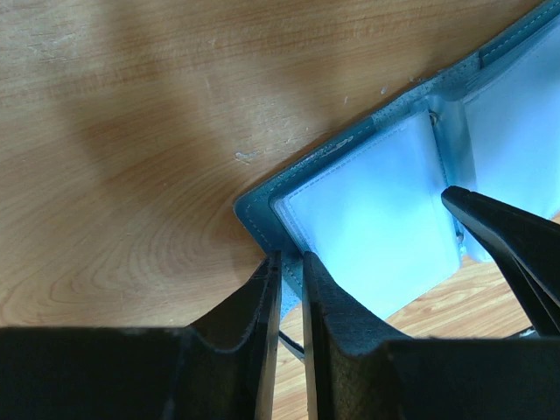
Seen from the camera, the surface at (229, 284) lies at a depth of 6.0 inches.
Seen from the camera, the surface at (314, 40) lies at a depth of 4.4 inches.
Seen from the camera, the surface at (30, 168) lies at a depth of 4.2 inches.
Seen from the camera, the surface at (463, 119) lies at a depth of 5.2 inches.
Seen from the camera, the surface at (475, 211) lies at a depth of 4.8 inches.
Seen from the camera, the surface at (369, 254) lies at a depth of 6.2 inches.
